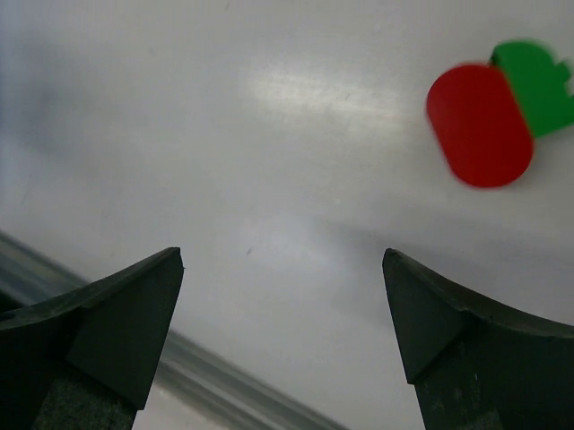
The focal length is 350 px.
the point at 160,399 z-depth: 35 cm
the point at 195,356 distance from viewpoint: 33 cm
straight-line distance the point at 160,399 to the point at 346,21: 37 cm
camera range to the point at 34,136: 36 cm
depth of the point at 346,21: 21 cm
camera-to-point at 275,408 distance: 30 cm
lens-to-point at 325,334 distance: 26 cm
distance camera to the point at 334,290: 25 cm
